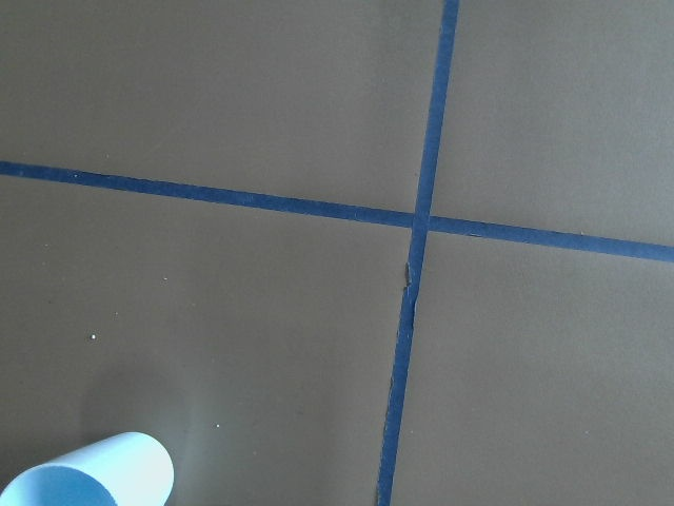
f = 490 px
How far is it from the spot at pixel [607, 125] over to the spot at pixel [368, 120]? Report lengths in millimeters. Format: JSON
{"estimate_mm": 158}
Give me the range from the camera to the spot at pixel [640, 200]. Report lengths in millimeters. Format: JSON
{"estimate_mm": 319}
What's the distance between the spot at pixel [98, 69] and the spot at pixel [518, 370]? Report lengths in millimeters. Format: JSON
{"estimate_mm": 359}
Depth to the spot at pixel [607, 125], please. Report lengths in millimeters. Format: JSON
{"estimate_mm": 322}
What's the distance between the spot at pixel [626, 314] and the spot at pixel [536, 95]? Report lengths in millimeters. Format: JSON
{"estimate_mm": 156}
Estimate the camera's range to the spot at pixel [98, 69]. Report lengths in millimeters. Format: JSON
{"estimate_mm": 348}
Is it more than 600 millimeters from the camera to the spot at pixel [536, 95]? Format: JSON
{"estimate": false}
